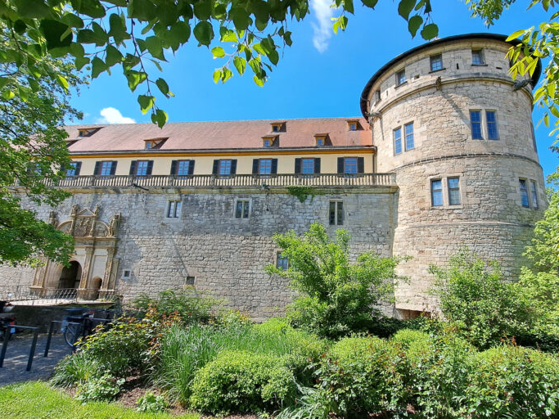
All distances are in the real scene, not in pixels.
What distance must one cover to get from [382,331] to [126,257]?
586 inches

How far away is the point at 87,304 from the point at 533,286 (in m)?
18.7

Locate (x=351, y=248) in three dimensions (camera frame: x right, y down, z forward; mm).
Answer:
(3881, 2103, 15896)

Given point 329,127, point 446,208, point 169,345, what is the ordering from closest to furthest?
point 169,345, point 446,208, point 329,127

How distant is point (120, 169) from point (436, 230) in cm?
1963

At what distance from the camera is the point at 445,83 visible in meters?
15.1

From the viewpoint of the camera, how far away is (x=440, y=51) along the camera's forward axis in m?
15.6

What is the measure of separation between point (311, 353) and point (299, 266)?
11.3 feet

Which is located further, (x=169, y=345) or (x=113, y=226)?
(x=113, y=226)

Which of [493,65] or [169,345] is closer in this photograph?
[169,345]

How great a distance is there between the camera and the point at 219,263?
54.2ft

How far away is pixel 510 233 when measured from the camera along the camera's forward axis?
519 inches

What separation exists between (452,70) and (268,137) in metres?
10.9

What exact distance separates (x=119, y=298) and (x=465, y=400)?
16875 mm

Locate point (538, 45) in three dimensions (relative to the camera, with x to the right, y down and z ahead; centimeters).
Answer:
(318, -202, 364)

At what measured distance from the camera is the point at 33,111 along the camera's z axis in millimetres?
9674

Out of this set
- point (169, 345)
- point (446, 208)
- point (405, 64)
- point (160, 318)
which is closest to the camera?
point (169, 345)

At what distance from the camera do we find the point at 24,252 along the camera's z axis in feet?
30.5

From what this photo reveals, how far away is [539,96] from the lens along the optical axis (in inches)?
150

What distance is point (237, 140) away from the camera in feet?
68.2

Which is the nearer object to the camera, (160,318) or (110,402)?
(110,402)

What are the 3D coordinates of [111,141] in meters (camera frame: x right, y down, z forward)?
(-12.84, -5.16, 22.36)

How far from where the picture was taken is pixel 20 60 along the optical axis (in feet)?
7.73
